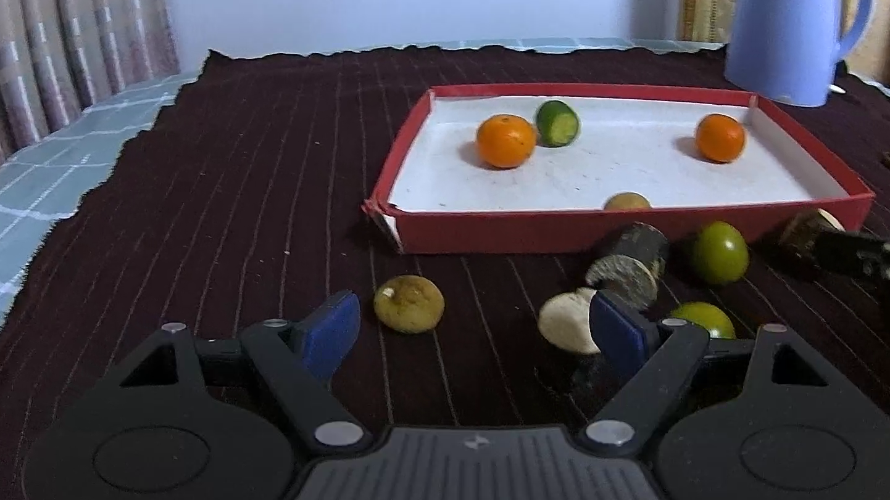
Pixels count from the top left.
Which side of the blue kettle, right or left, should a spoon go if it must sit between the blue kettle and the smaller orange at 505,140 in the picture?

Left.

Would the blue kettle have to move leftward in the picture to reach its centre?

Yes.

